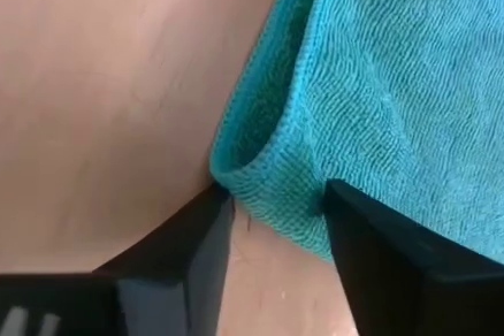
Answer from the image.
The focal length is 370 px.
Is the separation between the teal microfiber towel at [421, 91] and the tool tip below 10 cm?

yep

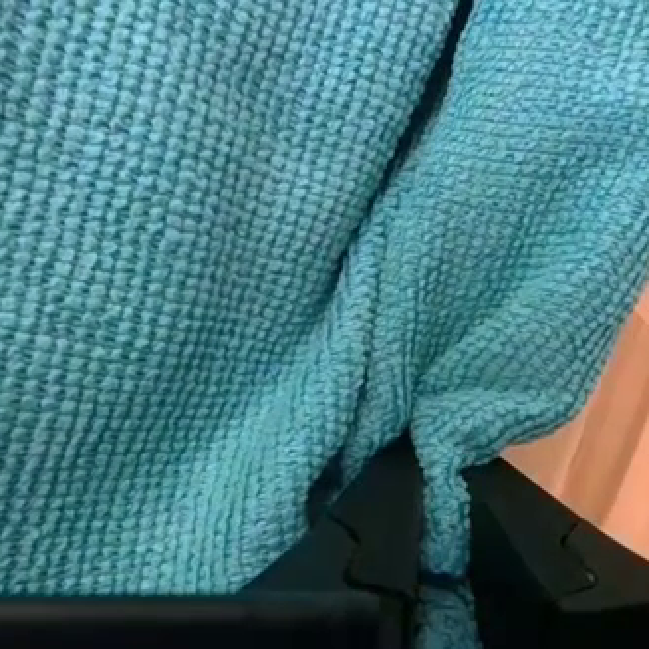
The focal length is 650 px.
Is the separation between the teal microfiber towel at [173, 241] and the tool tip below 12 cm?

yep

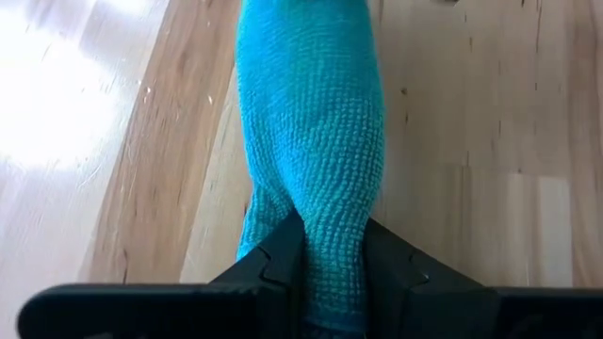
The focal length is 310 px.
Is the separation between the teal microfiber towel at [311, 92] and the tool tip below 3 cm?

nope

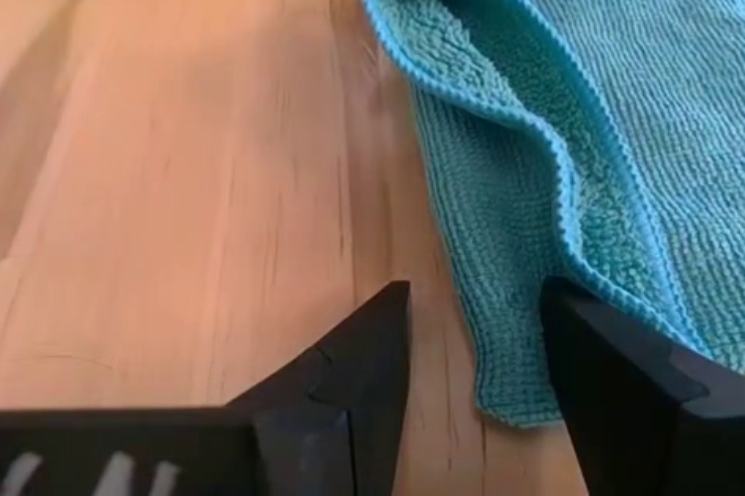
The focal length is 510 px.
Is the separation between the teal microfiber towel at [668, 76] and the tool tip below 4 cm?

nope

